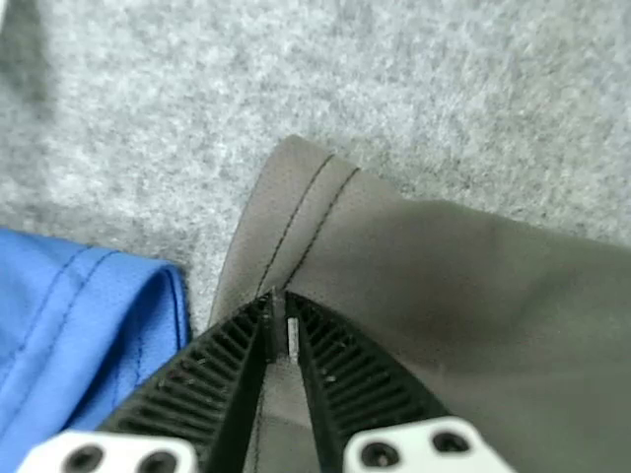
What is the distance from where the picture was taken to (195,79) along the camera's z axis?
11.2 cm

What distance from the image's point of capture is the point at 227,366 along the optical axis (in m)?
0.10

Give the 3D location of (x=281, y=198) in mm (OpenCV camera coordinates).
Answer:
(-6, -8, 112)

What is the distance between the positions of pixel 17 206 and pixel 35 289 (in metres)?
0.03

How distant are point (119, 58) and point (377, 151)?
0.07 metres

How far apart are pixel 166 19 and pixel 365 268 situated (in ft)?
0.26

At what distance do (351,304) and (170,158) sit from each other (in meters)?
0.06

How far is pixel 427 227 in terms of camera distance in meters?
0.11

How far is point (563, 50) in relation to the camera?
0.11 meters

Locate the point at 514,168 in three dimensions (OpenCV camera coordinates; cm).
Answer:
(5.6, -1.6, 12.0)

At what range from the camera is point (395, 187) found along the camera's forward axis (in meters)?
0.12

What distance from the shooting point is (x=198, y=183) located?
0.393 ft

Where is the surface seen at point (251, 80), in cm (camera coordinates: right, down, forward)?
(-1.3, -3.8, 11.3)

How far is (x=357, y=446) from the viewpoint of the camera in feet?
0.23

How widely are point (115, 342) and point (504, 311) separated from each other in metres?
0.10

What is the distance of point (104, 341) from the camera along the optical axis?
106 mm

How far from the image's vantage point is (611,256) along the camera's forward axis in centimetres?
11.6
